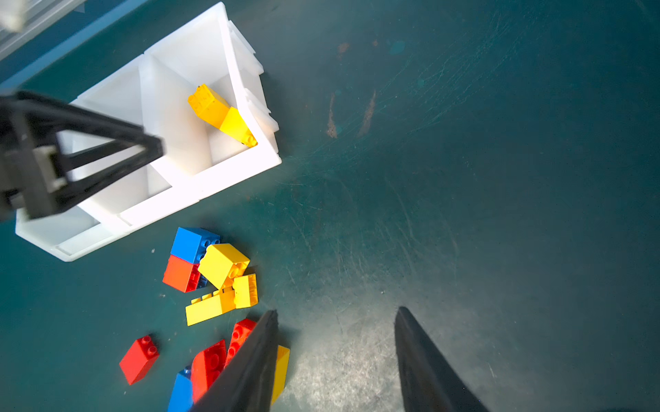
Prompt: Which would survive longer if the image were gradually cropped from the left: the red lego at [141, 356] or the yellow lego at [246, 299]?
Response: The yellow lego

Prompt: If the box drawn around the red lego at [141, 356] is expanded until it covers the yellow lego at [246, 299] too, which vertical edge of the box stays where it was, the right or left one?
Response: Left

Prompt: If the small blue brick at [193, 239] were slid right in the camera's view with the gripper held still, would the two get closer?
Response: Yes

Prompt: From the camera's perspective, if the gripper moves sideways to knock the small blue brick at [193, 239] aside, is the gripper side closest to the small blue brick at [193, 239] its left or right?
Response: Left

